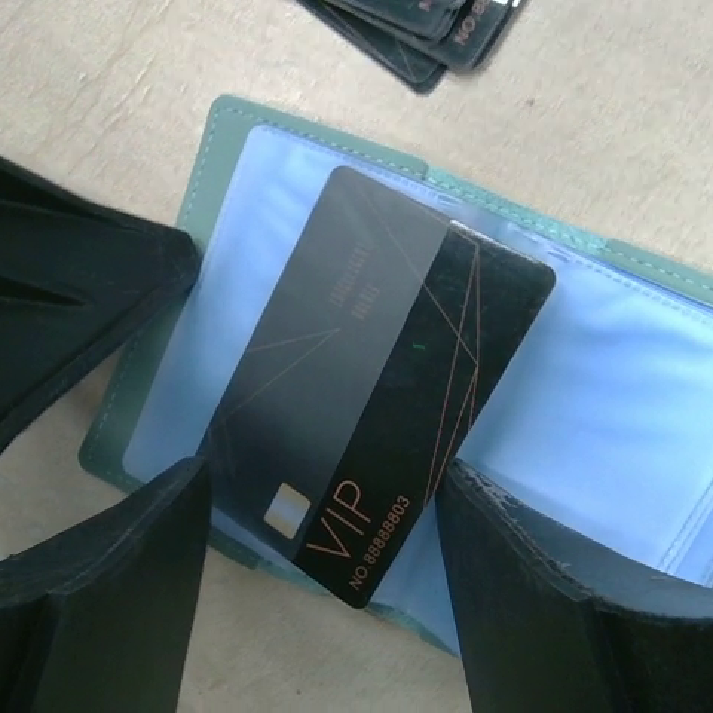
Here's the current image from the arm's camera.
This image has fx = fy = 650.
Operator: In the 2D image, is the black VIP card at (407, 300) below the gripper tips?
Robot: no
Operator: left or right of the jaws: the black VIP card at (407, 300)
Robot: right
